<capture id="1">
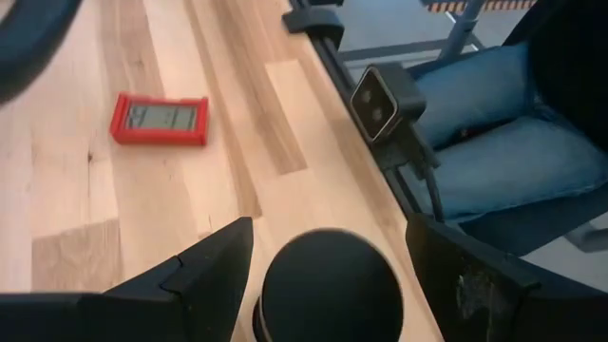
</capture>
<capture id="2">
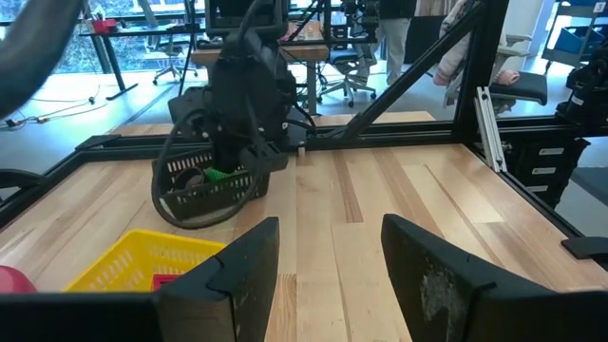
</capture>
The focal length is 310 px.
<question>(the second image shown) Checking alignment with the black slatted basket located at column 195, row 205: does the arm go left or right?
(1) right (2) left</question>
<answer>(2)</answer>
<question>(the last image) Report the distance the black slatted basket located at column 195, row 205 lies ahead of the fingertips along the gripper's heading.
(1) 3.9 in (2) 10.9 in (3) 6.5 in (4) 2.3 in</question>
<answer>(2)</answer>
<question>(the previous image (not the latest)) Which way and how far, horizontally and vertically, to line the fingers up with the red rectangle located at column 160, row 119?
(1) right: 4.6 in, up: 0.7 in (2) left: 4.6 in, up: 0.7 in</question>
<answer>(2)</answer>
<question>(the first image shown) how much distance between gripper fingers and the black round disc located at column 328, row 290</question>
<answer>0.9 in</answer>
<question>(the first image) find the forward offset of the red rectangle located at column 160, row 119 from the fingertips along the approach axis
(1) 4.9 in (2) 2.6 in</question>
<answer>(1)</answer>
